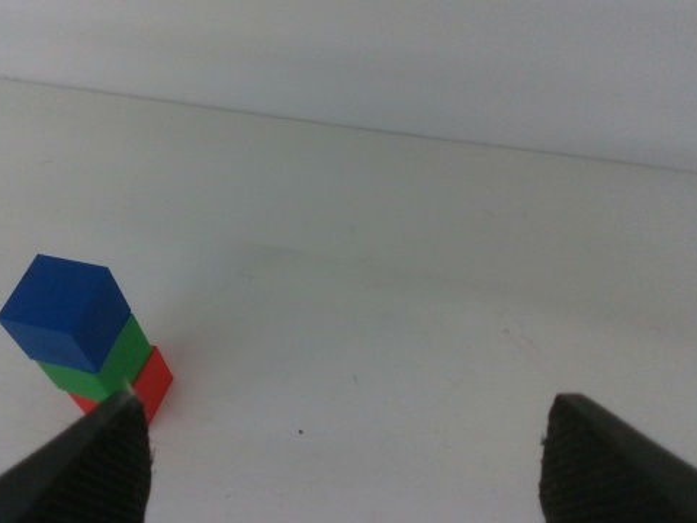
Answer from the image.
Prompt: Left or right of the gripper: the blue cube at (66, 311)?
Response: left

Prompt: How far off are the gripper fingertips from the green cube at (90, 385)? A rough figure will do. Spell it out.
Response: three hundred fifty-six millimetres

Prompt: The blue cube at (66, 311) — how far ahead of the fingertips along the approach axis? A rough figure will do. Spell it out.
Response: two hundred fifty-five millimetres

